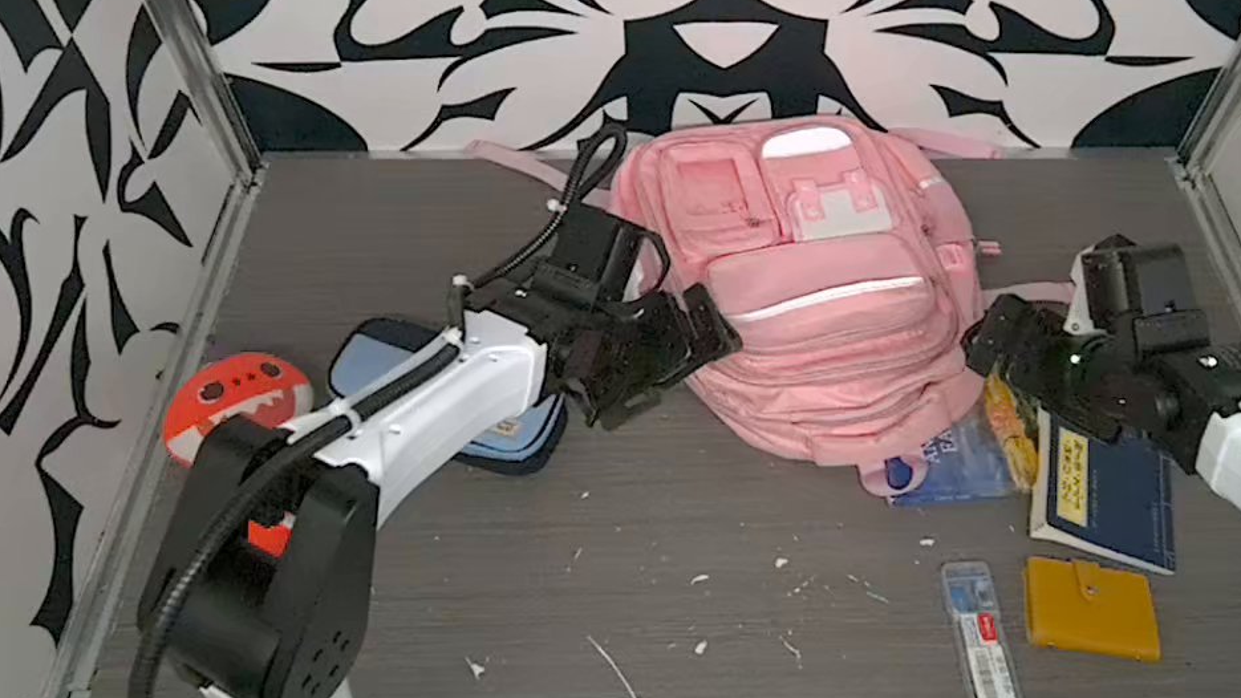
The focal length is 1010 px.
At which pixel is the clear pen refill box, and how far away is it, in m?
(978, 629), 0.857 m
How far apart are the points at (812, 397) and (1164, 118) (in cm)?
65.3
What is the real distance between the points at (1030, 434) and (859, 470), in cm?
17.6
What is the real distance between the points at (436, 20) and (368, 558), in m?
0.78
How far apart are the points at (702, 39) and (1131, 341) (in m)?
0.66
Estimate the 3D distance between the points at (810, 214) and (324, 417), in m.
0.69
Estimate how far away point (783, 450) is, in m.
0.97
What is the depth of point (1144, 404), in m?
0.61
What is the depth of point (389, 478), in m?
0.52
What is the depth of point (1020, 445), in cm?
98.1
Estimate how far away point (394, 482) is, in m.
0.54
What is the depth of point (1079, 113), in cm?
126.1
